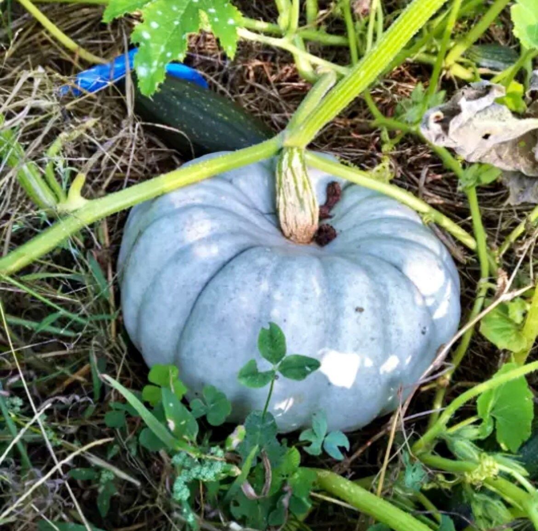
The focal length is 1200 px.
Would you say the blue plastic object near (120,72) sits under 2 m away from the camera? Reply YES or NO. YES.
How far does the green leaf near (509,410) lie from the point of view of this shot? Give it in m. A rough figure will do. 1.00
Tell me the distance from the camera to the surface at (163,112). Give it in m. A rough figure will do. 1.28
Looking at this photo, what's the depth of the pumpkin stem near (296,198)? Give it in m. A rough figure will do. 1.13
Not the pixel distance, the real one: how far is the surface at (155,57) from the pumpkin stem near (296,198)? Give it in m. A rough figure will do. 0.23
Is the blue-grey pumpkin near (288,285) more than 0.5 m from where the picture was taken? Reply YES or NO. YES.
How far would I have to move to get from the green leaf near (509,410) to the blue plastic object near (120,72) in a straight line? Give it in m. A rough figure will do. 0.58
